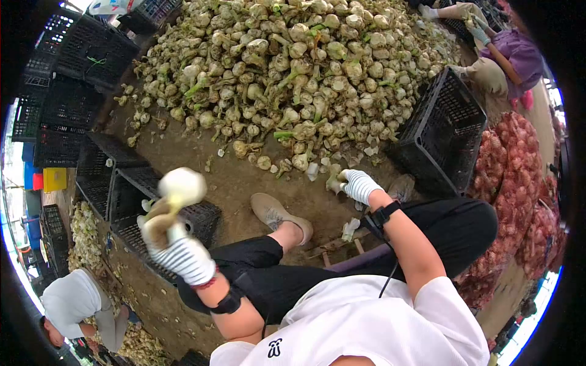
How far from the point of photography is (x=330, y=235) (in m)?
0.676

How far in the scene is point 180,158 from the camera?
73.0cm

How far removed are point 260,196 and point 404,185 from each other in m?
0.528

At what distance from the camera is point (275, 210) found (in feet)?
2.078

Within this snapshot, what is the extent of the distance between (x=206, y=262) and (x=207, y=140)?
0.572 metres

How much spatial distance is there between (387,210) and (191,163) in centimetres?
72.8

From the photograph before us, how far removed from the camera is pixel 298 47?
1.375 ft

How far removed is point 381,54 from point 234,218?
2.665 ft

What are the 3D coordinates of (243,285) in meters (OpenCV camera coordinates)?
(-0.079, 0.184, 0.302)

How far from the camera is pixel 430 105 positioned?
0.417 metres

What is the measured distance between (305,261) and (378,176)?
43.5 centimetres

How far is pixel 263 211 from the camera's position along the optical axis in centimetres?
64.8

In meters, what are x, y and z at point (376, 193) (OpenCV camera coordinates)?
(0.199, 0.019, 0.383)

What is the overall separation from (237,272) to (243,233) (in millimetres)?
418

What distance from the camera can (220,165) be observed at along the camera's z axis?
2.295 feet

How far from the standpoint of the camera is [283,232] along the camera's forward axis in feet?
1.880

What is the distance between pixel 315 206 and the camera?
68.9 centimetres

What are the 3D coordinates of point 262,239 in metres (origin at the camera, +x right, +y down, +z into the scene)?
(-0.068, 0.154, 0.507)
